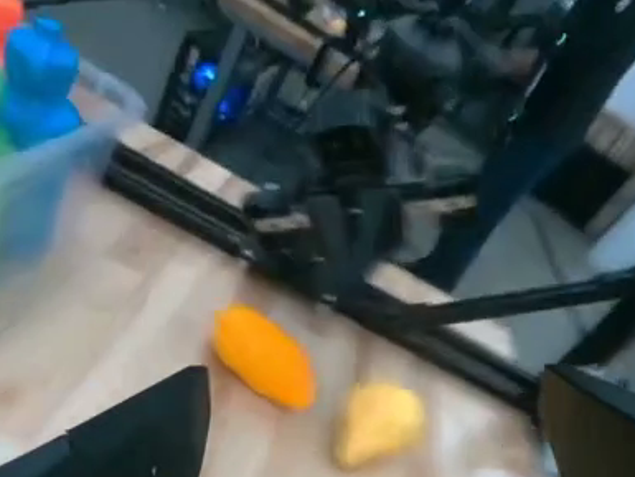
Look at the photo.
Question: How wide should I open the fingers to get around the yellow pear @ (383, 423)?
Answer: 7.4 cm.

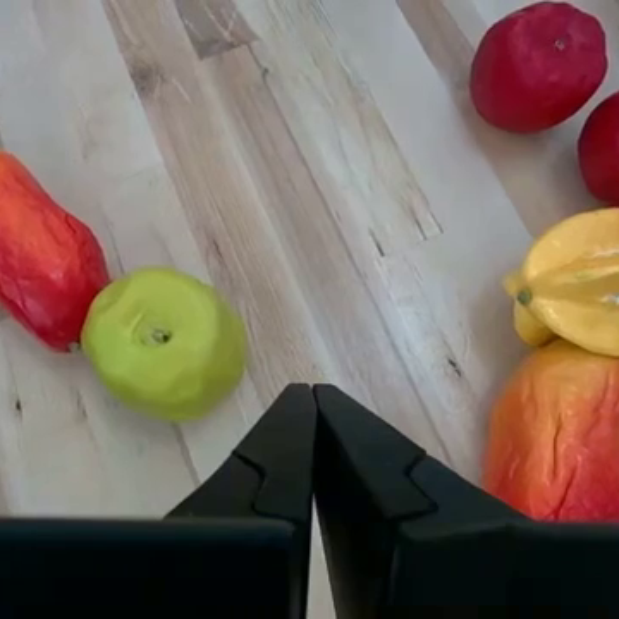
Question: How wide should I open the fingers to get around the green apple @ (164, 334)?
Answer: 7.1 cm.

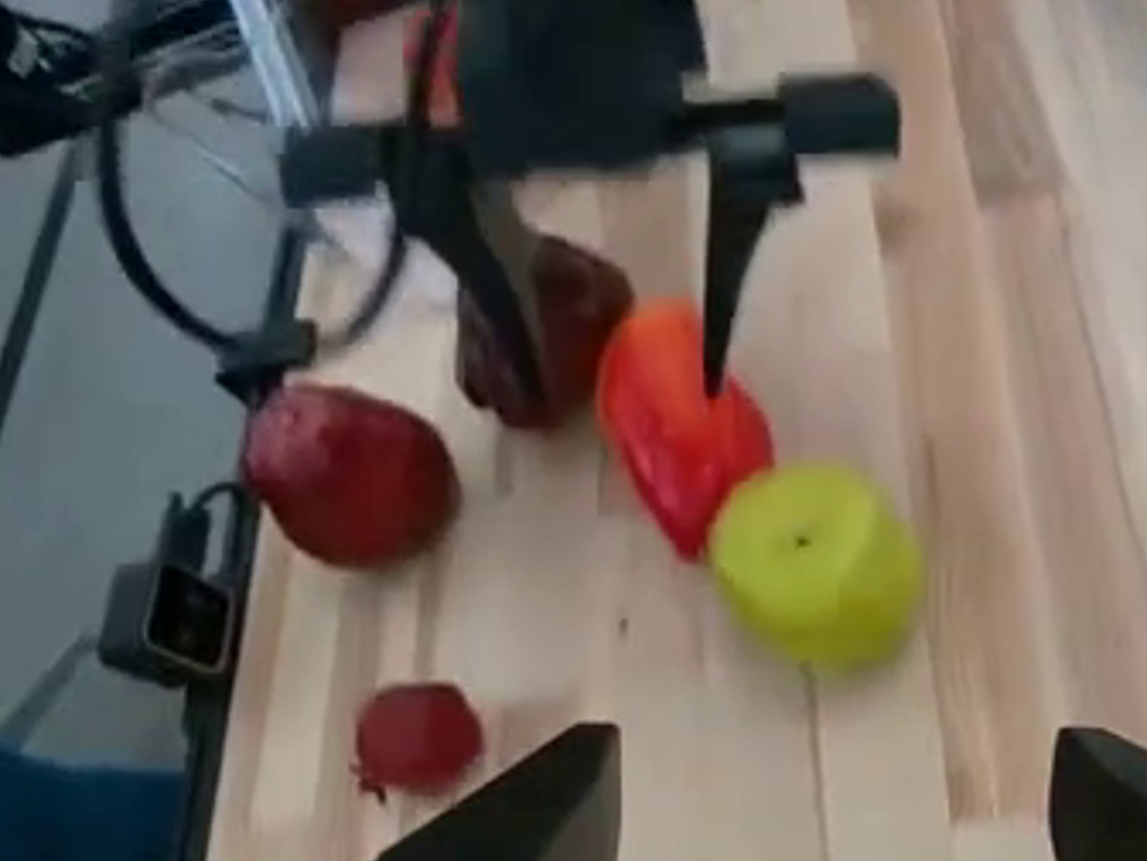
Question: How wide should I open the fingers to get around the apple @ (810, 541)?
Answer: 7.0 cm.

